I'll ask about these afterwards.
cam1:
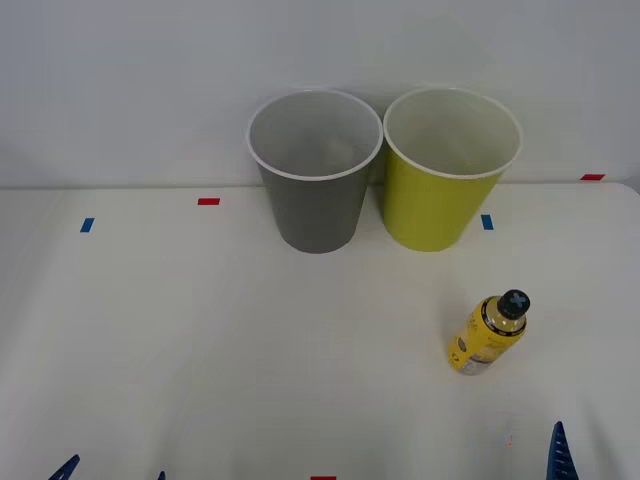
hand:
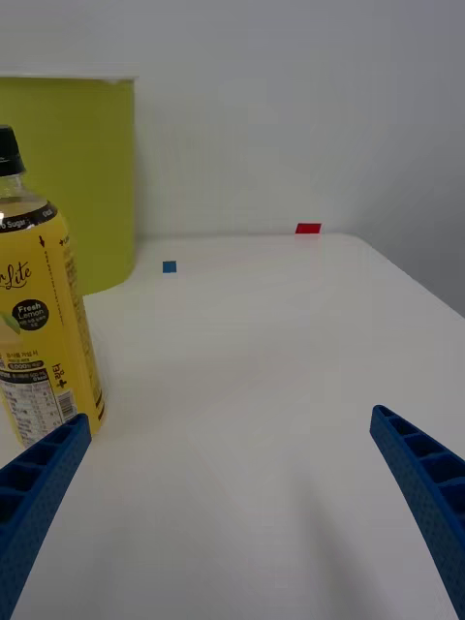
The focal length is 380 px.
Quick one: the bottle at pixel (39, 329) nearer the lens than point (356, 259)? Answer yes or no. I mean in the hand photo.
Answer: yes
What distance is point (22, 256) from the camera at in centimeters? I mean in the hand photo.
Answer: 19.1 centimeters
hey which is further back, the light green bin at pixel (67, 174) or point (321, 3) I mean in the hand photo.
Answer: point (321, 3)
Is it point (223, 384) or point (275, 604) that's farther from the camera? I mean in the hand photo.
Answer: point (223, 384)
